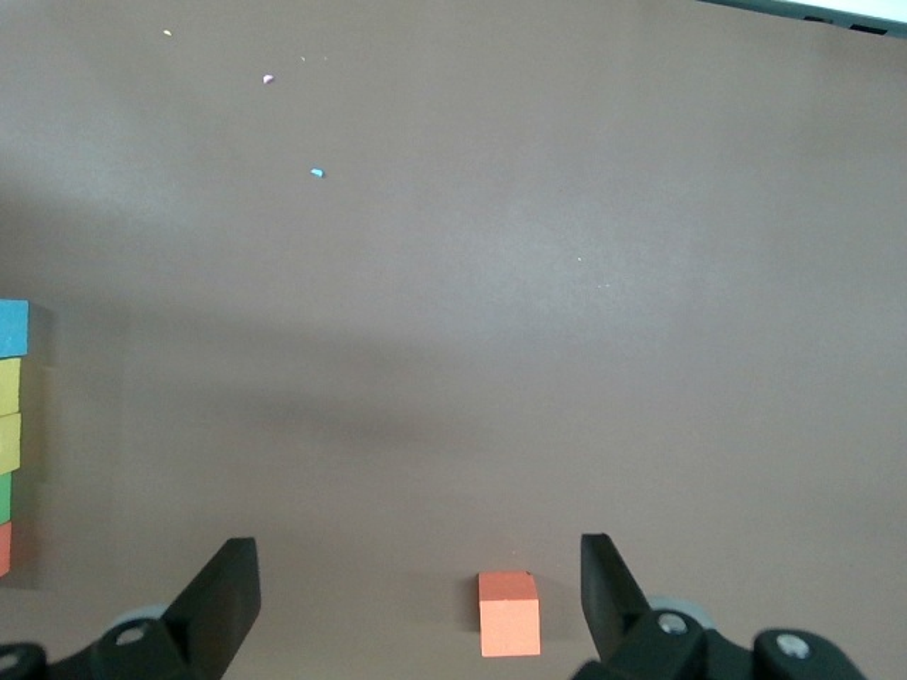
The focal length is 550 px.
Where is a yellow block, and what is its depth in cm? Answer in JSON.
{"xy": [10, 424], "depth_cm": 58.7}
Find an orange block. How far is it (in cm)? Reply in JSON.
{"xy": [508, 595], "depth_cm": 56.6}
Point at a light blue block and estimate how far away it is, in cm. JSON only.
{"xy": [14, 310], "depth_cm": 56.7}
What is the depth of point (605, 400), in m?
0.591
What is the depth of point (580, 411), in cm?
59.3
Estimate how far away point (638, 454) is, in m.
0.596
